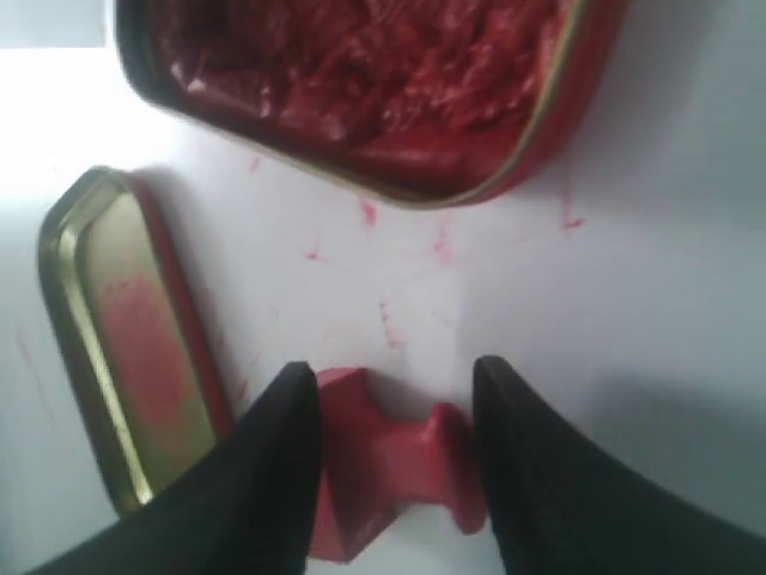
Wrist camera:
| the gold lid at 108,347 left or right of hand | left |
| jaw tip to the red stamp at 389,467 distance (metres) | 0.009 |
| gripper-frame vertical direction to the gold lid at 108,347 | down |
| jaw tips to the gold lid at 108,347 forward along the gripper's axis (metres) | 0.109 |
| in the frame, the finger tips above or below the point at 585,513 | above |
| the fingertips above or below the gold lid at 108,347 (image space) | below |
